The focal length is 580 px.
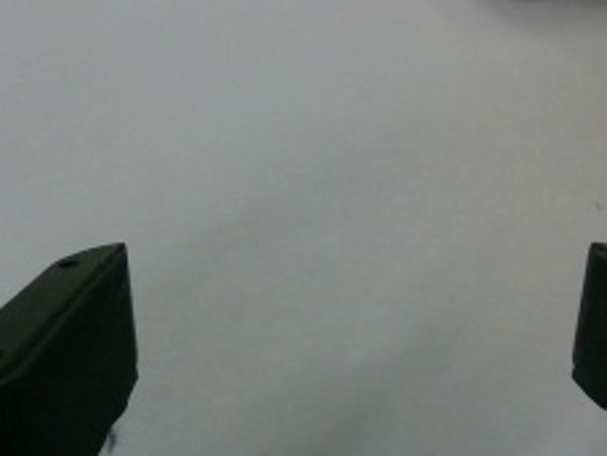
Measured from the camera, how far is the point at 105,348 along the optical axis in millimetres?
85

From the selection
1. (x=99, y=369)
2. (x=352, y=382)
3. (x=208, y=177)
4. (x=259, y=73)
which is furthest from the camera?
(x=259, y=73)

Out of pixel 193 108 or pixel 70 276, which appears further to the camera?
pixel 193 108

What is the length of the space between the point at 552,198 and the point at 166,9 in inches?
6.94

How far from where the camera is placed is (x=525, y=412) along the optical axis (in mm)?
147

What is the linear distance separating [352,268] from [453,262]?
0.030m

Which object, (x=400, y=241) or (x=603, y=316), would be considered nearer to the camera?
(x=603, y=316)

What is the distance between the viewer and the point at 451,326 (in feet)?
0.529

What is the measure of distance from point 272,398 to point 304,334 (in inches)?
0.79

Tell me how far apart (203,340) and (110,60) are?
0.434ft

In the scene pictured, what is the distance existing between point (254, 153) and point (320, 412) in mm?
93

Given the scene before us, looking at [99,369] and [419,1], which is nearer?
[99,369]

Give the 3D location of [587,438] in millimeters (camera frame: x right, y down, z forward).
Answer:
(71, 53, 142)

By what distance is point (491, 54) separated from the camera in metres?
0.216

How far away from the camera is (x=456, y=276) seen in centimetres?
16.9

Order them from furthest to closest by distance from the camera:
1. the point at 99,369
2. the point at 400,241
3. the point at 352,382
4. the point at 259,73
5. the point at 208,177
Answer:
the point at 259,73, the point at 208,177, the point at 400,241, the point at 352,382, the point at 99,369

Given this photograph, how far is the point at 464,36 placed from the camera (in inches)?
8.77

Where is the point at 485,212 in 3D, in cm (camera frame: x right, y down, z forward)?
(5.7, -0.5, 18.0)

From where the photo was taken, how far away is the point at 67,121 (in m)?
0.221

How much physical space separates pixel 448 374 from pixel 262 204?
0.261ft

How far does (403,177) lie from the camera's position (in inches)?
7.49

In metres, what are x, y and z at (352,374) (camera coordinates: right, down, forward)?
(0.013, 0.040, 0.157)

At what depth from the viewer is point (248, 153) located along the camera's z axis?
0.203 meters
